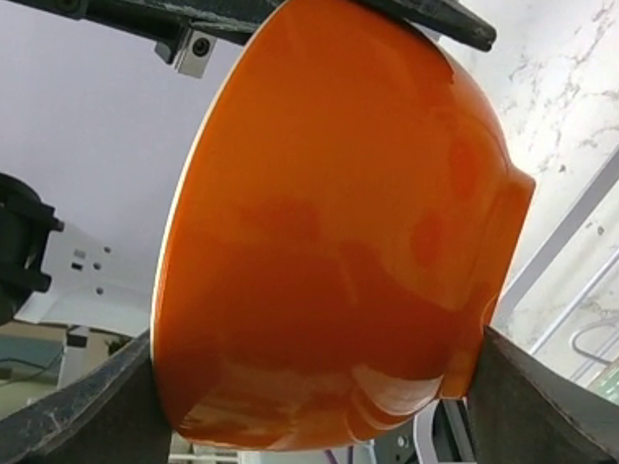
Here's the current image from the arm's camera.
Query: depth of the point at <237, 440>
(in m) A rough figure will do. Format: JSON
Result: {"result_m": 0.13}
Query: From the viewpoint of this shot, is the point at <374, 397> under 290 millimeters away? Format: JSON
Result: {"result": true}
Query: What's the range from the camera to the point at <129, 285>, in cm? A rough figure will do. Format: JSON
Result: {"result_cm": 48}
